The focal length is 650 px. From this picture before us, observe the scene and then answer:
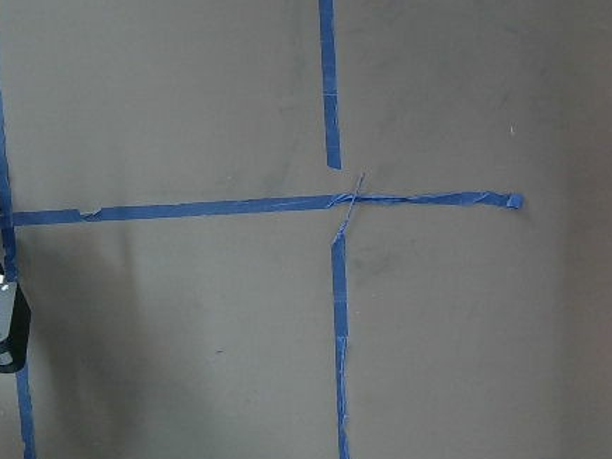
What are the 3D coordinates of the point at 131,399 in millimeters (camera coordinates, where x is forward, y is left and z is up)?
(485, 132, -128)

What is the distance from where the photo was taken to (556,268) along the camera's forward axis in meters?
0.479

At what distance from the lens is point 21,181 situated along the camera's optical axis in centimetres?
46.9

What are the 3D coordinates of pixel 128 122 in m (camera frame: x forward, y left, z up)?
(0.466, 0.127, 0.077)

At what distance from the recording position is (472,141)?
47.0 cm

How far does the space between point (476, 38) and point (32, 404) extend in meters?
0.422

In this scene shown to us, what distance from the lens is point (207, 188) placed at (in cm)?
47.1

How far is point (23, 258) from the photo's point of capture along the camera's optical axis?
18.69 inches

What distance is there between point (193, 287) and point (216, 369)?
0.065m

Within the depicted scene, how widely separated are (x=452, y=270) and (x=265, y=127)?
0.559ft

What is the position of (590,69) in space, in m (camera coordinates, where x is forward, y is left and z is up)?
(0.466, -0.199, 0.112)

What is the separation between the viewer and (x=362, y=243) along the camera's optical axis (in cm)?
47.6

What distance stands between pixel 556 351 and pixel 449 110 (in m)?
0.194

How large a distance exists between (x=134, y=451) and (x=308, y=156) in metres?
0.259

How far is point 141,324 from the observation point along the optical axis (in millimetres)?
480

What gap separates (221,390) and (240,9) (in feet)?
0.911

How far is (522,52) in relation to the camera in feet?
1.523

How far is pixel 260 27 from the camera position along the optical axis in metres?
0.461
